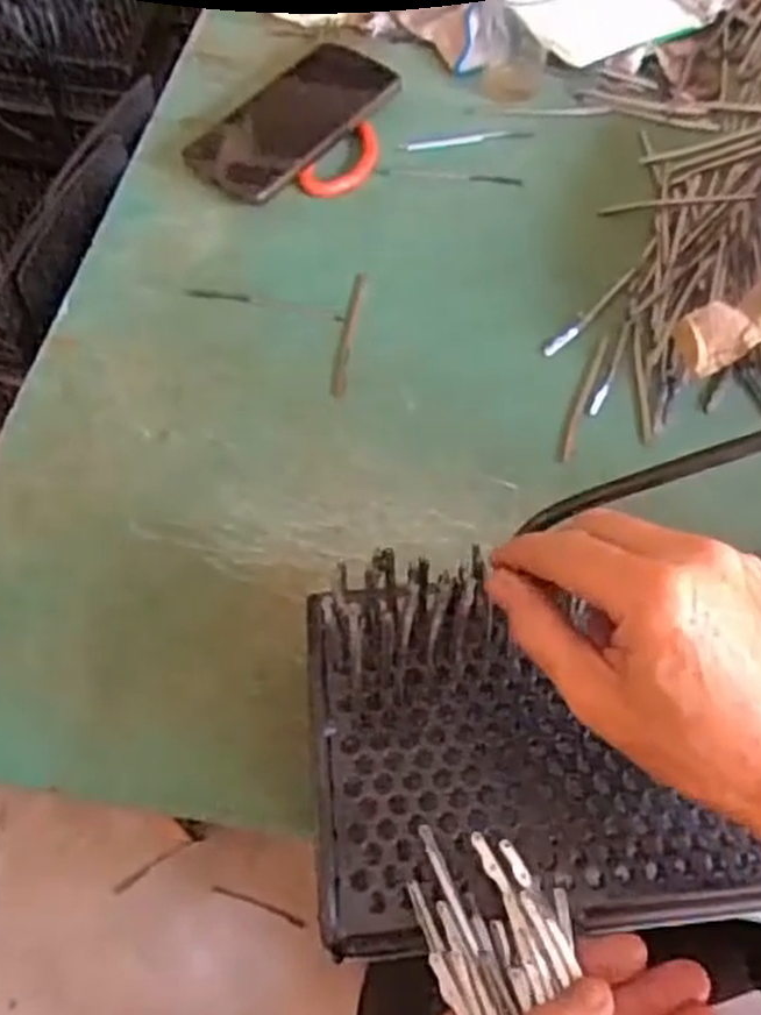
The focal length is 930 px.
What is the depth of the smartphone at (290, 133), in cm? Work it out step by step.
Opposite edges: (212, 186), (375, 60)
Real size across the view ~ 14.9 cm
Size in pixels = sqrt((375 - 212)**2 + (186 - 60)**2) = 206 px
Depth = focal length * real size / size in pixels = 930 * 14.9 / 206 = 67.3 cm
